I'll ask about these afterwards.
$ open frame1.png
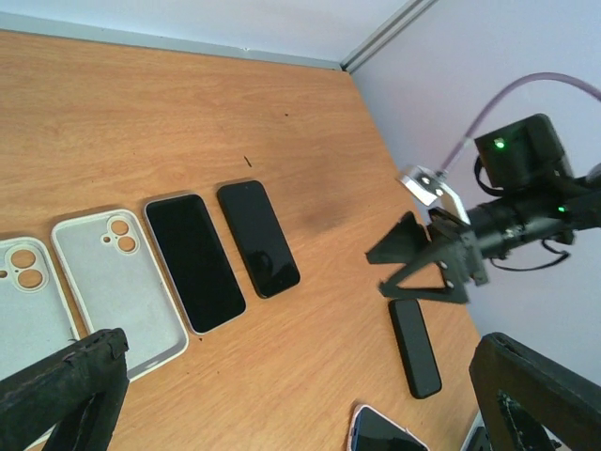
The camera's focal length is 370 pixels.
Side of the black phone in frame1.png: left.
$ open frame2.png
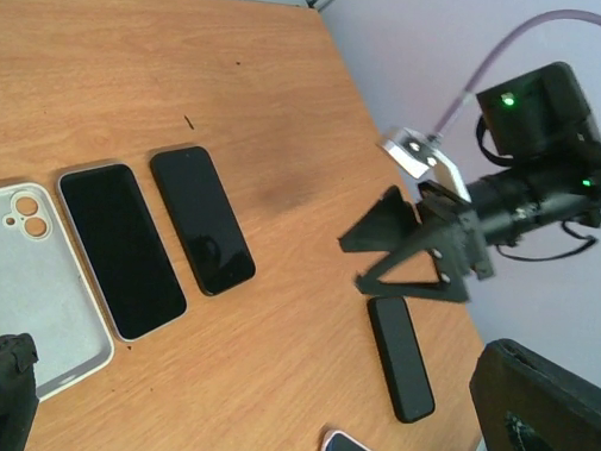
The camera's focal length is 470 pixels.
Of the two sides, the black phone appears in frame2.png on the left.
